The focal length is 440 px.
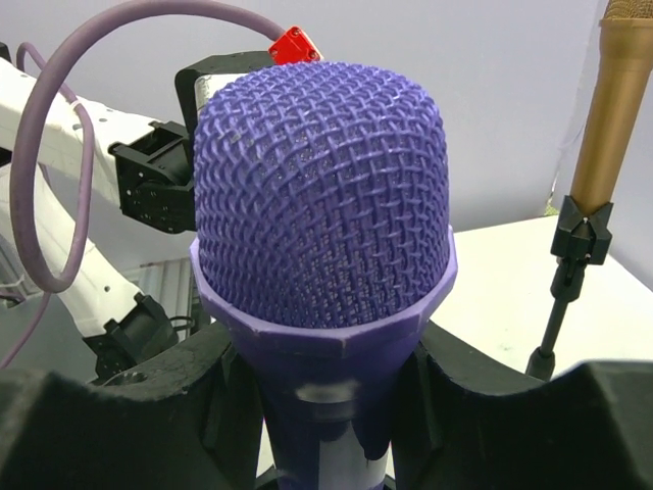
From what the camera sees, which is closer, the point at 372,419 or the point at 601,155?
the point at 372,419

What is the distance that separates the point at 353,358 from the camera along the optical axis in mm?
75

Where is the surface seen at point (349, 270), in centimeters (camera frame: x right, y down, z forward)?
(0.4, 0.4, 6.7)

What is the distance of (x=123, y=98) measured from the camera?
0.656m

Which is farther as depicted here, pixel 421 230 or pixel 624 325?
pixel 624 325

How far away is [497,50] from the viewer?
725 millimetres

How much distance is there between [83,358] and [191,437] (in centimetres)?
69.9

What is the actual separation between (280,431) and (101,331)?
1.510 ft

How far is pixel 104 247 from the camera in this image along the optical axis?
2.635 feet

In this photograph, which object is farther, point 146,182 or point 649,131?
point 649,131

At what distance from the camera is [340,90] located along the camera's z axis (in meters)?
0.067

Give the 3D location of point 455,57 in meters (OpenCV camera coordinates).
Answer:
(0.212, -0.307, 0.718)

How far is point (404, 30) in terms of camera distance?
0.677 metres

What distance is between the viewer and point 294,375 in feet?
0.262

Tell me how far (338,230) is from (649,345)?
2.401ft

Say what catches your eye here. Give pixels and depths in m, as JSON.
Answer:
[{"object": "purple microphone", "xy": [318, 204], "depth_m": 0.063}]

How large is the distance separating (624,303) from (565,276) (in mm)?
417

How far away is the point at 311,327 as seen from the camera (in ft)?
0.234
